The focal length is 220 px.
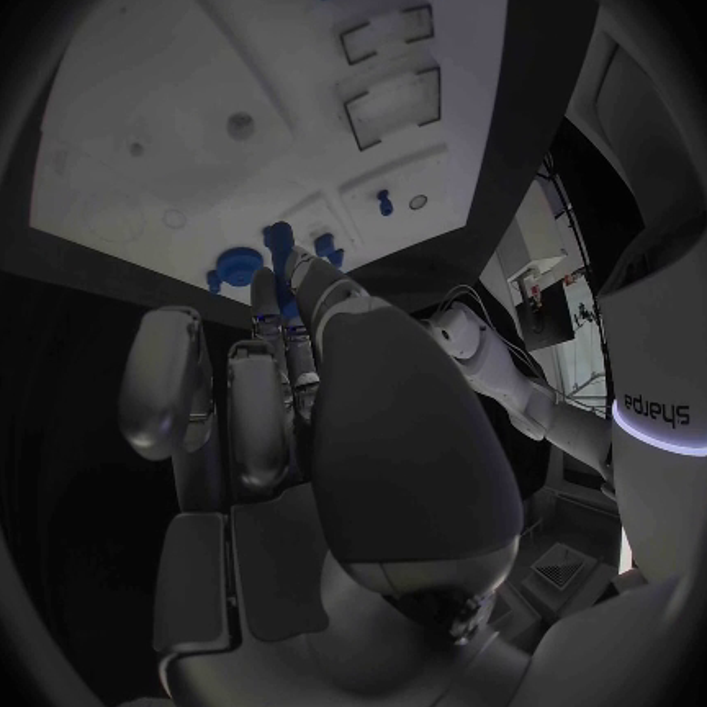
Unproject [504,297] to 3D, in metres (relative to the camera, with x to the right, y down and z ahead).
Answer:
(1.036, -0.303, 1.285)

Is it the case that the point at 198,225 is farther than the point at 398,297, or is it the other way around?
the point at 398,297

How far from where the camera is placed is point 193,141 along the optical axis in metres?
0.094

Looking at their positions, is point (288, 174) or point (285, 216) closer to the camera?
point (288, 174)

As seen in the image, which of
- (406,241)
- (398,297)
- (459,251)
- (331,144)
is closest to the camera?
(331,144)

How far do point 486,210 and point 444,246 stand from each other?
0.314ft

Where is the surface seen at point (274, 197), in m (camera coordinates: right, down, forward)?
(-0.074, -0.119, 0.180)

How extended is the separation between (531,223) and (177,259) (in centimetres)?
183.9

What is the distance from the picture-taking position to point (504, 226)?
0.329m

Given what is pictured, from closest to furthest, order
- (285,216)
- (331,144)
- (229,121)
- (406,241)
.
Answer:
(229,121)
(331,144)
(285,216)
(406,241)

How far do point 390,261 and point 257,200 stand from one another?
0.799 feet

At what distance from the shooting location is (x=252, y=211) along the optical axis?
0.185 m

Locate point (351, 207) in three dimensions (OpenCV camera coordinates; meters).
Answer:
(-0.002, -0.125, 0.214)

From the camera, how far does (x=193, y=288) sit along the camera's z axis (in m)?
0.261

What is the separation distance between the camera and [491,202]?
25.9 centimetres

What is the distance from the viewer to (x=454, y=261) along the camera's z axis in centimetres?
42.7

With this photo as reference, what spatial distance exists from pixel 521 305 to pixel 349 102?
1.917 metres

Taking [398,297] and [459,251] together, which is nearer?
[459,251]

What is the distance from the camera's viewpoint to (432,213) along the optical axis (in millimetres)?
257

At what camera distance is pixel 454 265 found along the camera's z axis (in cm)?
45.0

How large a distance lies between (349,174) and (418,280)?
335 mm

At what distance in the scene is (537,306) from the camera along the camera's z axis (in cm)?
134.8

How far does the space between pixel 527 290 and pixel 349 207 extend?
1804mm
